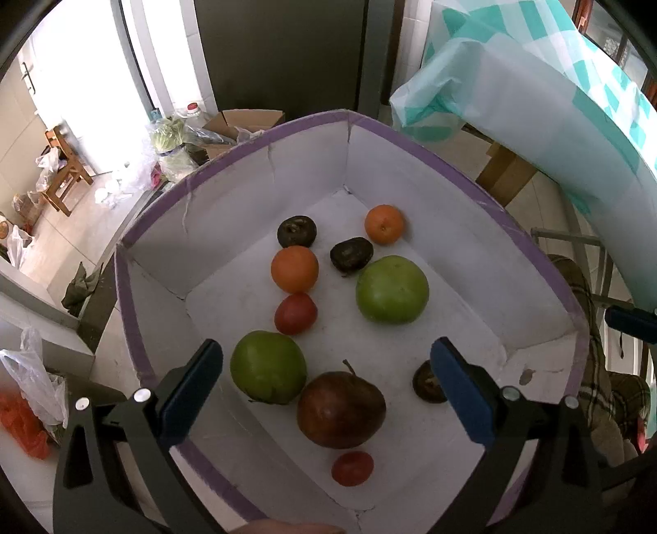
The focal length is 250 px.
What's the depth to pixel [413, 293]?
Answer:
216 millimetres
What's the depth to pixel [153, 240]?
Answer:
179 millimetres
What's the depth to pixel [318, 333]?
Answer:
237 millimetres
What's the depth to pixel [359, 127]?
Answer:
222 millimetres
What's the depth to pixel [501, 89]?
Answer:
94 millimetres
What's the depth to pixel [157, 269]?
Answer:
199 millimetres
